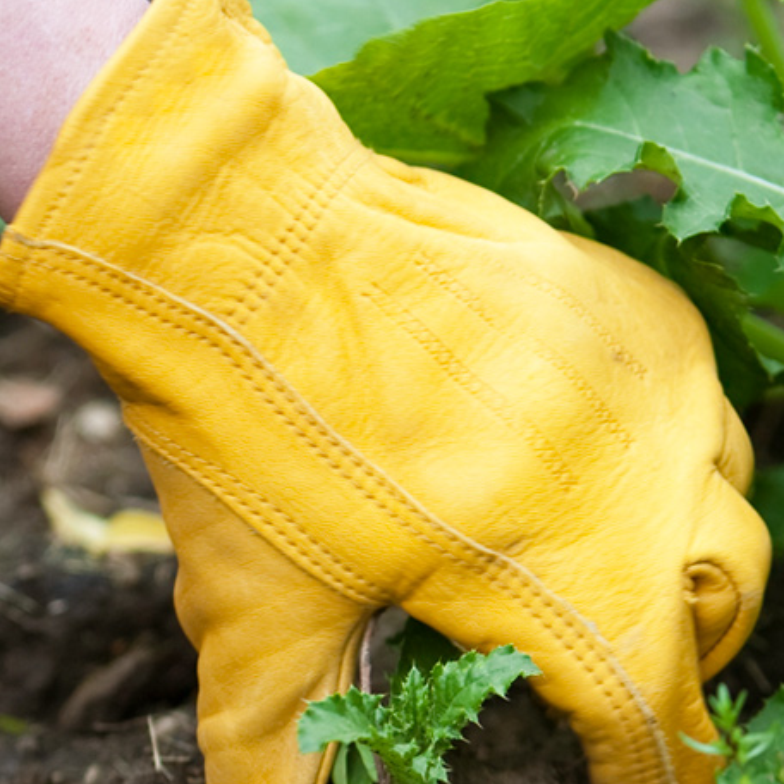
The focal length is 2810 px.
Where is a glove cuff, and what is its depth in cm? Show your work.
Position in the image: (176, 160)
Edge pixels: (42, 317), (277, 50)
Span in pixels = √((277 − 42)² + (317 − 50)²) = 356 px
Actual span ≈ 7.1 cm
Distance = focal length × actual span ÷ span in pixels = 2810 × 7.1 ÷ 356 = 56.0 cm
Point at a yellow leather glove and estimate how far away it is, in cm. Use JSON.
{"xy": [387, 427], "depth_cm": 57.4}
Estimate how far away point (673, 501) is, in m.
0.587
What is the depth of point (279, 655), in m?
0.584
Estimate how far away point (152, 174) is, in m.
0.556
